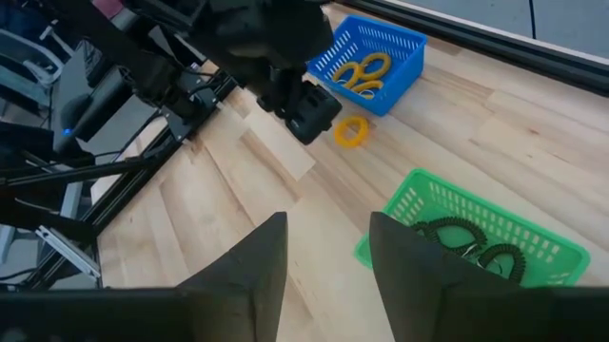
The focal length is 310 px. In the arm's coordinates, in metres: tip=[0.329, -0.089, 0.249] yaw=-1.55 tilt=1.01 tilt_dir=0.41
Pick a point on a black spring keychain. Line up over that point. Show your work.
Black spring keychain: at (504, 248)
Where the gripper would land: (449, 309)
Gap right in the picture: about 0.062 m
Gap up in the picture: about 0.048 m
Picture right, in the arm's axes = (cos(yaw), sin(yaw)) = (cos(-1.55), sin(-1.55)) = (0.021, -1.000)
Picture up, in the arm's axes = (-sin(yaw), cos(yaw)) = (1.000, 0.021)
Move = gap right * picture right + gap up * picture up = 0.062 * (0.021, -1.000) + 0.048 * (1.000, 0.021) = (0.049, -0.061) m
New position = tip + move = (0.329, -0.089) + (0.049, -0.061) = (0.378, -0.150) m
Length of the move = sqrt(0.049^2 + (-0.061)^2) = 0.078 m
Lined up before moving (within 0.02 m)? 0.078 >= 0.02, so no
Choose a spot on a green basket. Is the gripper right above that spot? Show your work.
Green basket: at (428, 199)
Where the gripper would land: (449, 309)
Gap right in the picture: about 0.006 m, after correcting for the viewing angle (in raw pixels, the point is left of the landing spot)
Gap up in the picture: about 0.110 m
Picture right, in the arm's axes = (cos(yaw), sin(yaw)) = (cos(-1.55), sin(-1.55)) = (0.021, -1.000)
Picture up, in the arm's axes = (-sin(yaw), cos(yaw)) = (1.000, 0.021)
Move = gap right * picture right + gap up * picture up = 0.006 * (0.021, -1.000) + 0.110 * (1.000, 0.021) = (0.110, -0.004) m
New position = tip + move = (0.329, -0.089) + (0.110, -0.004) = (0.439, -0.093) m
Length of the move = sqrt(0.110^2 + (-0.004)^2) = 0.110 m
Lined up (within 0.02 m)? 0.110 >= 0.02, so no
